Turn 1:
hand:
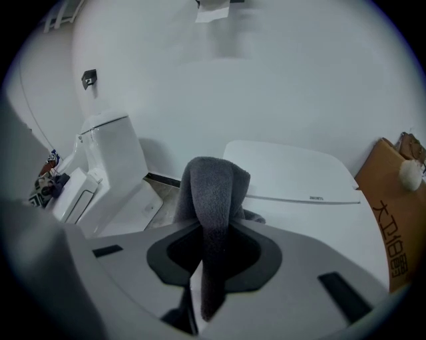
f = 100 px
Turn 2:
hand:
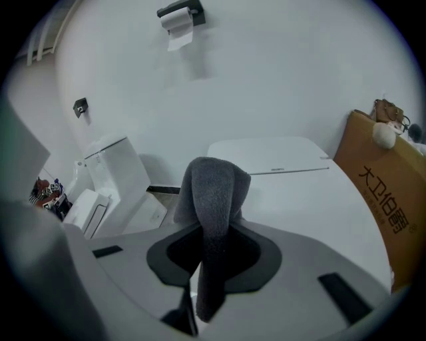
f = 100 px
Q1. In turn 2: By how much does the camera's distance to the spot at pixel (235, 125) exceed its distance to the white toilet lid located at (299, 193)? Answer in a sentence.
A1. The spot at pixel (235, 125) is more remote from the camera than the white toilet lid located at (299, 193) by 28.9 cm.

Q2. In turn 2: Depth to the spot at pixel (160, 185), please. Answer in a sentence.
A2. In camera coordinates, the spot at pixel (160, 185) has a depth of 85.9 cm.

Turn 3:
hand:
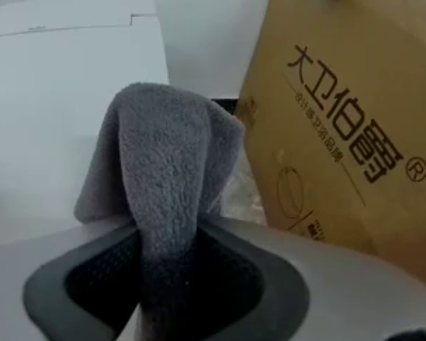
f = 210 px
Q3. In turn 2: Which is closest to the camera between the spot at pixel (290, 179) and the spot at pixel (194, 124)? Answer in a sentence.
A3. Between the spot at pixel (290, 179) and the spot at pixel (194, 124), the one more in the foreground is the spot at pixel (290, 179).

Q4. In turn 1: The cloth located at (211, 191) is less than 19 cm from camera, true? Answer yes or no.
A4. Yes.

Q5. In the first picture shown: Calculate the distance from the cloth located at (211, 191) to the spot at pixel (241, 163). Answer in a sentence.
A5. In the real scene, the cloth located at (211, 191) and the spot at pixel (241, 163) are separated by 12.6 cm, point to point.

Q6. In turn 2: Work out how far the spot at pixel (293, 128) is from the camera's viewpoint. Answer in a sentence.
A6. The spot at pixel (293, 128) has a depth from the camera of 39.7 cm.

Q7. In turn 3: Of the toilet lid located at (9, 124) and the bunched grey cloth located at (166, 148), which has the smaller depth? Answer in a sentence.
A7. Out of the toilet lid located at (9, 124) and the bunched grey cloth located at (166, 148), closest to the camera is the bunched grey cloth.

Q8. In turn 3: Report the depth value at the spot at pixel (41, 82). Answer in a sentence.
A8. Relative to the camera, the spot at pixel (41, 82) sits at a depth of 17.5 cm.

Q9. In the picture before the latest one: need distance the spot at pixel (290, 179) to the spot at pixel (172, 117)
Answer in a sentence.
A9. The straight-line distance between the spot at pixel (290, 179) and the spot at pixel (172, 117) is 55.8 cm.

